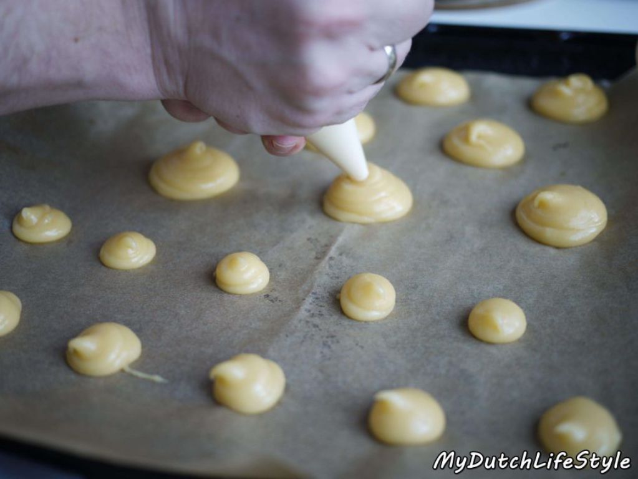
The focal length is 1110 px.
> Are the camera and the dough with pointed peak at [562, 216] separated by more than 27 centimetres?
Yes
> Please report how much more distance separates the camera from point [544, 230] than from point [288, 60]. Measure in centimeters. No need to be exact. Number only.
7
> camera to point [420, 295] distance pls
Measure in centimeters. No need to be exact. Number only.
44
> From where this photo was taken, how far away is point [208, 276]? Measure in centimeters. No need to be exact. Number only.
45
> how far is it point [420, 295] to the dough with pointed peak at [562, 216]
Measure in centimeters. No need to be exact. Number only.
7
